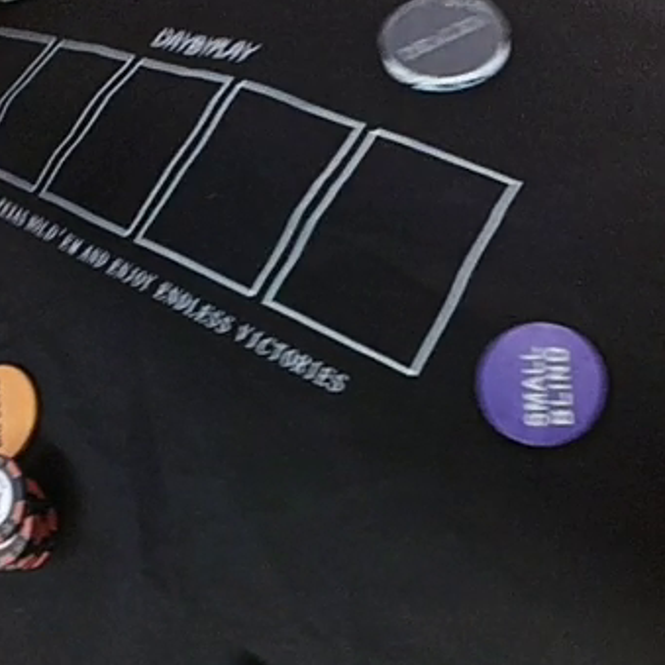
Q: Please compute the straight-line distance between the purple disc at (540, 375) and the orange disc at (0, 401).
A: Around 9.6 in
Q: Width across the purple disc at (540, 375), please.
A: Around 1.9 in
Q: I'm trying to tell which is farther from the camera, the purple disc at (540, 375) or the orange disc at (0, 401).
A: The orange disc
